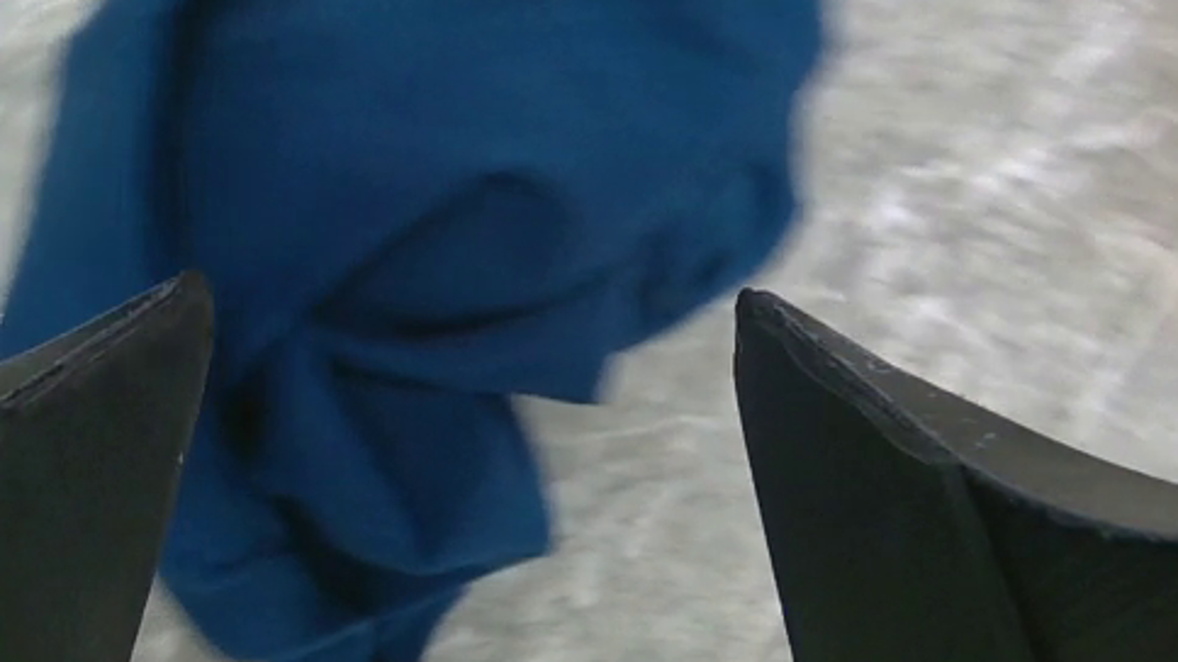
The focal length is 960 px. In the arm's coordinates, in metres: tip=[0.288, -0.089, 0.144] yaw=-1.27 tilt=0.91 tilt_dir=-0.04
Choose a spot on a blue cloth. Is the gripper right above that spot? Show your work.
Blue cloth: at (444, 59)
Spot straight below the gripper: (409, 280)
Offset right in the picture: about 0.005 m
Offset up in the picture: about 0.041 m
Picture right, in the arm's axes = (cos(yaw), sin(yaw)) = (cos(-1.27), sin(-1.27)) = (0.296, -0.955)
Picture up, in the arm's axes = (-sin(yaw), cos(yaw)) = (0.955, 0.296)
Move = offset right * picture right + offset up * picture up = 0.005 * (0.296, -0.955) + 0.041 * (0.955, 0.296) = (0.041, 0.007) m
Target = tip + move = (0.288, -0.089) + (0.041, 0.007) = (0.329, -0.082) m
Distance to move = sqrt(0.041^2 + 0.007^2) = 0.042 m
Lined up (within 0.02 m)? 0.042 >= 0.02, so no
